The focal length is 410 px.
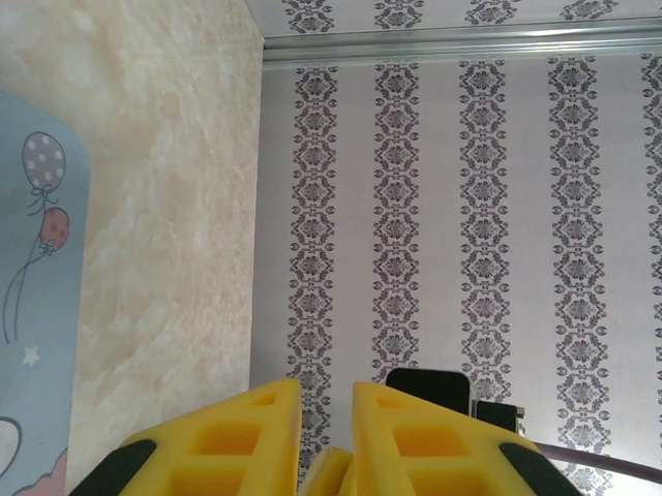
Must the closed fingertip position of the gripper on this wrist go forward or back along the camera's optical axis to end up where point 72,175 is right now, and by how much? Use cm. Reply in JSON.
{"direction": "forward", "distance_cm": 3.3}

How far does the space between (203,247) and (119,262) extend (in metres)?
0.135

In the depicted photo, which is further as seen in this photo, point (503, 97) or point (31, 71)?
point (503, 97)

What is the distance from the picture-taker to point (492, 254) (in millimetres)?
618

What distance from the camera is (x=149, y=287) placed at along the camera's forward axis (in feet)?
1.020

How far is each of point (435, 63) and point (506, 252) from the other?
1.064 ft

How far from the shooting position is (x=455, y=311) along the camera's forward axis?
617 millimetres

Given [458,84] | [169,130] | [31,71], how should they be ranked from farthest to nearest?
[458,84], [169,130], [31,71]

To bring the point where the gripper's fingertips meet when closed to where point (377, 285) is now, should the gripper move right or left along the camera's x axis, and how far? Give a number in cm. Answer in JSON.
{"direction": "right", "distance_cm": 8.2}

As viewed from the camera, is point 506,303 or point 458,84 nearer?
point 506,303

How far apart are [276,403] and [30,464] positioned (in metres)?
0.088

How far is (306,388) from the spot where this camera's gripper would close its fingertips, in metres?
0.566

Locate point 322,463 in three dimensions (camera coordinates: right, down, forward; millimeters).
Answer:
(-1, 58, 110)

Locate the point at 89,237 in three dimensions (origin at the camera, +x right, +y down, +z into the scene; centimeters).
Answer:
(-14.1, -0.9, 24.2)

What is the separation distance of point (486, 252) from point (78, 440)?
56.0 centimetres

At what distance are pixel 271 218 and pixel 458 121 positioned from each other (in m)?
0.337

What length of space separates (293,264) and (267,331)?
0.114 m

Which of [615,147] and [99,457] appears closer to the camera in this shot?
[99,457]

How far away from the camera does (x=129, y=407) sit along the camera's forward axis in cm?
28.6

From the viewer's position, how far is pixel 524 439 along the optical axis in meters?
0.067

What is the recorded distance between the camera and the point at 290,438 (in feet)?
0.218

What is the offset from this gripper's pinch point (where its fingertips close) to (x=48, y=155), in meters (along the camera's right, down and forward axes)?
(-0.081, -0.062, 0.023)

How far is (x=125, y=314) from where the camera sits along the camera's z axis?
0.921 feet

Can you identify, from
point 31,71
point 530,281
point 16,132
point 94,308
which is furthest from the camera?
point 530,281

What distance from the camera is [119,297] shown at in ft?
0.898

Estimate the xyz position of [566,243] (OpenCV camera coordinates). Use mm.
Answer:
(363, -12, 605)

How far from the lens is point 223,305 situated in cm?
46.4
